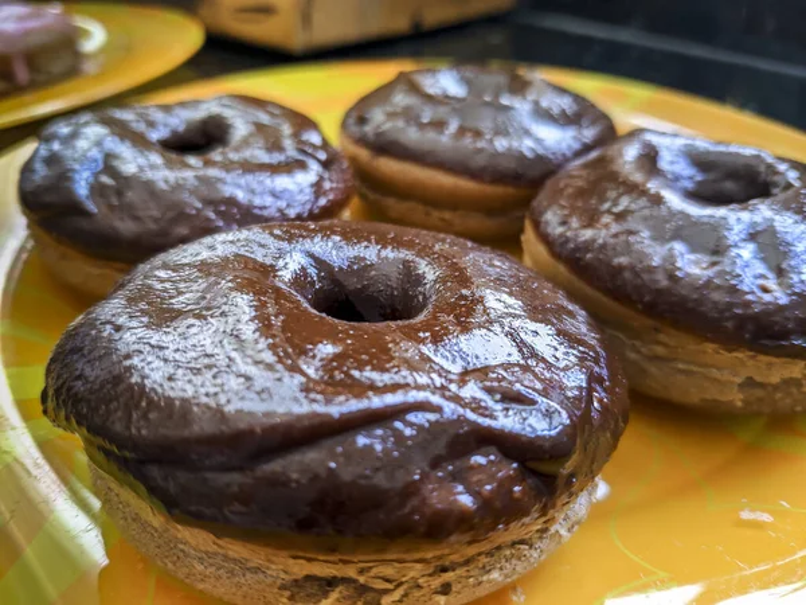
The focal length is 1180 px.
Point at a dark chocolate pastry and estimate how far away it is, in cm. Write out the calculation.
Location: (341, 383)
Opposite edges: (47, 367), (623, 399)
Size in the image = sqrt((623 - 47)**2 + (399 - 367)**2) = 577 px
True size ~ 8.9 cm
Distance = focal length * true size / size in the image = 1180 * 8.9 / 577 = 18.2 cm
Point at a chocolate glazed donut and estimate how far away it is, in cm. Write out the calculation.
Location: (171, 180)
Opposite edges: (23, 207), (337, 153)
Size in the image = sqrt((337 - 23)**2 + (207 - 153)**2) = 319 px
True size ~ 6.7 cm
Distance = focal length * true size / size in the image = 1180 * 6.7 / 319 = 24.8 cm
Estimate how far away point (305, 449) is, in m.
0.174
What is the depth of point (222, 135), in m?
0.270
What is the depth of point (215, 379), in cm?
17.9
